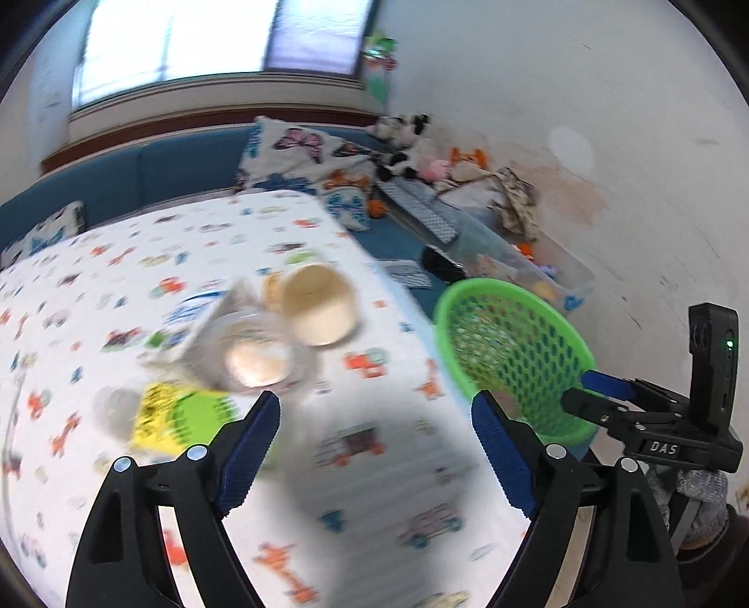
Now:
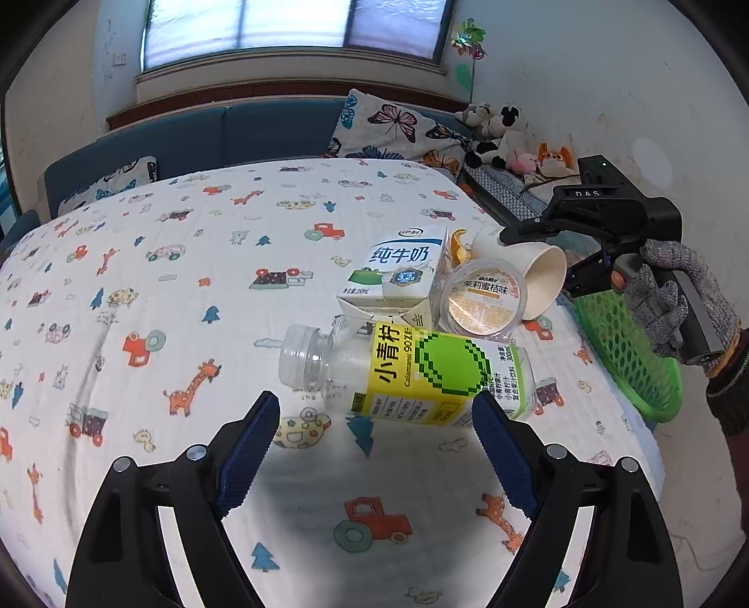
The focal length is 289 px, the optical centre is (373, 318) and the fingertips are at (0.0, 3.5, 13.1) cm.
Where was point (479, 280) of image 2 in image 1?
[246, 333]
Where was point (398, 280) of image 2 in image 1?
[172, 342]
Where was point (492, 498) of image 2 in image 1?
[273, 548]
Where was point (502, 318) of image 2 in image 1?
[275, 369]
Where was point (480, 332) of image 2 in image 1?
[254, 385]
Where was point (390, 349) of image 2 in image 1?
[149, 409]
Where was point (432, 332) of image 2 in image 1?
[194, 390]
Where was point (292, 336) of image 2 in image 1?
[101, 398]
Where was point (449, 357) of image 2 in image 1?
[200, 413]
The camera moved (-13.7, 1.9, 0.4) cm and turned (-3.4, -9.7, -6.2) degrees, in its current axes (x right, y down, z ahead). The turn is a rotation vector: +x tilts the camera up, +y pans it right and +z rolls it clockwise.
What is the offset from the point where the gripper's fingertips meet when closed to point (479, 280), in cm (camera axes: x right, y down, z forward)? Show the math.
In image 1: (246, 333)
Lens distortion: too large to triangulate
Estimated depth ≈ 20.0 cm
Right of the camera ≈ 7.8 cm
Down from the camera ≈ -2.8 cm
Offset = (right, down, depth) - fingertips = (7.8, -2.8, 20.0) - (0.0, 3.5, 13.1) = (7.8, -6.3, 6.9) cm
Between the fingers? no
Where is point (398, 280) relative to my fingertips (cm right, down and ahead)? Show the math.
In image 1: (172, 342)
Lens distortion: too large to triangulate
Estimated depth ≈ 19.3 cm
Right of the camera = (x - centre x) * depth / focal length = (398 - 373) * 19.3 / 289 = 1.7 cm
Down from the camera = (y - centre y) * depth / focal length = (280 - 318) * 19.3 / 289 = -2.5 cm
Offset = (right, down, depth) - fingertips = (1.7, -2.5, 19.3) - (0.0, 3.5, 13.1) = (1.7, -6.0, 6.2) cm
Between the fingers? no
